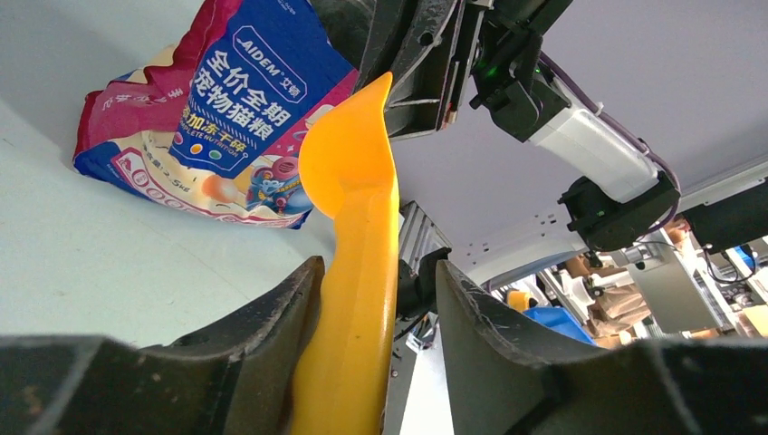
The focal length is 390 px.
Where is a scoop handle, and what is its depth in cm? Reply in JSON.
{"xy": [342, 369], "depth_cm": 9.1}
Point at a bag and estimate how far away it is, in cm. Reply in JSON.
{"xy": [193, 129], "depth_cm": 35.2}
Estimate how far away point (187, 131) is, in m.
0.353
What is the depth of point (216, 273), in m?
0.486
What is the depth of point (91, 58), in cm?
49.3
